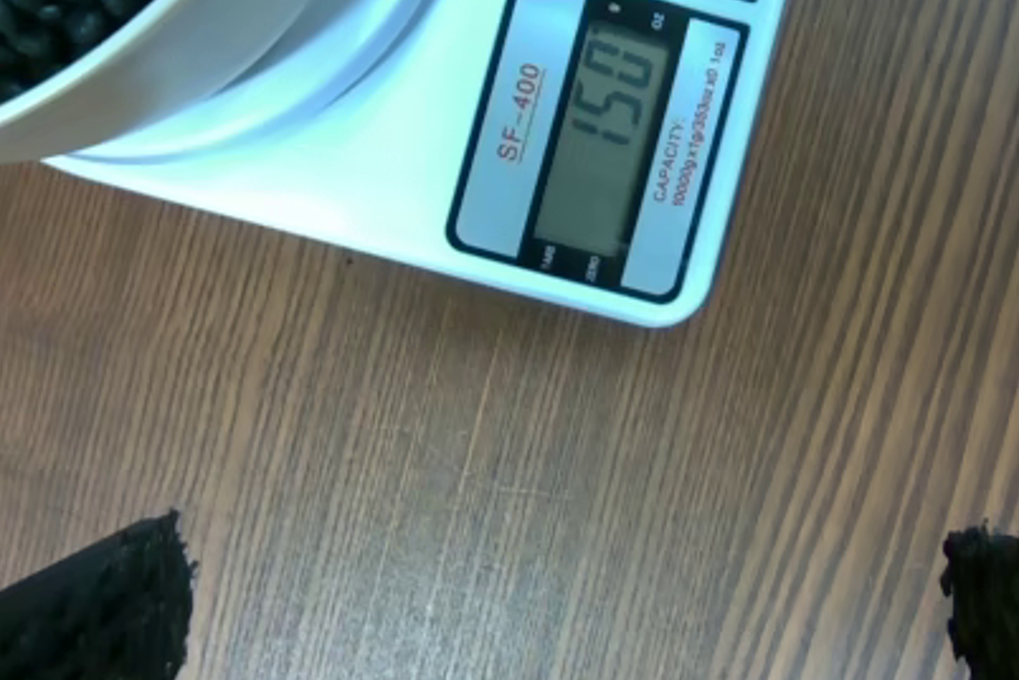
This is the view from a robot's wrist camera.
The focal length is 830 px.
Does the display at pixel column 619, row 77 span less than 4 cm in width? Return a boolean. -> True
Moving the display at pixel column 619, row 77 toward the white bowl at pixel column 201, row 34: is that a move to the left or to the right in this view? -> left
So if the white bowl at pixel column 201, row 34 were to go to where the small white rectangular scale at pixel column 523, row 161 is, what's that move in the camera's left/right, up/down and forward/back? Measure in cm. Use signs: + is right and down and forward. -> [+4.0, +0.8, +7.2]
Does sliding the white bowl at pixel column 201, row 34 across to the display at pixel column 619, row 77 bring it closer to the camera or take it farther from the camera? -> farther
